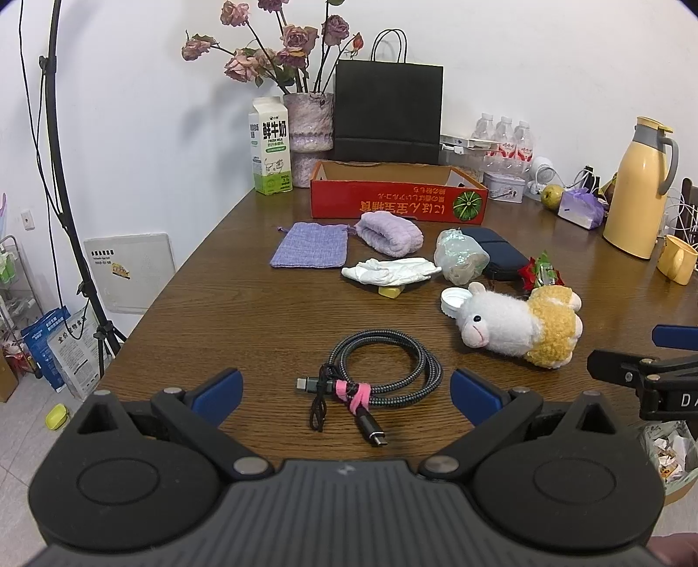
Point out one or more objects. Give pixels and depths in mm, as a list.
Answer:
- black paper bag (388, 111): 670 mm
- lilac fluffy cloth (391, 233): 416 mm
- purple pouch (311, 251): 444 mm
- white glove (391, 271): 363 mm
- open red cardboard box (397, 203): 553 mm
- milk carton (271, 146): 666 mm

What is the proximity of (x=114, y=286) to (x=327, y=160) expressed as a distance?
95.2cm

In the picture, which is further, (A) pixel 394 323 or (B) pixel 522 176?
(B) pixel 522 176

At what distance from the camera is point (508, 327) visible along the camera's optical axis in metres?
0.250

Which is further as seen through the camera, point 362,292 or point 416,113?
point 416,113

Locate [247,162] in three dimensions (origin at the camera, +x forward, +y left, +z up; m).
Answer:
(0.833, 0.278, 0.359)

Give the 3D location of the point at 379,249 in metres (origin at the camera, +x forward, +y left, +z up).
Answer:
(0.440, -0.044, 0.056)

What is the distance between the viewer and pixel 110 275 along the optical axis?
39.51 inches

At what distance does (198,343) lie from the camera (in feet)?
0.937

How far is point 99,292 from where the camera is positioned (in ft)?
3.430

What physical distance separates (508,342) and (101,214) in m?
1.227

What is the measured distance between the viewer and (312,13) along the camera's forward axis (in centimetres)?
61.2

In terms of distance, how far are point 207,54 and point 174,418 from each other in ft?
3.152

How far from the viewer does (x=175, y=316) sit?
0.319 m

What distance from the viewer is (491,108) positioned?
29.16 inches

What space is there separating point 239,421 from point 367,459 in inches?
3.76

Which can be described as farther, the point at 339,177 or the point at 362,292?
the point at 339,177

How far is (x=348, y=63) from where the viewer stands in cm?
61.5
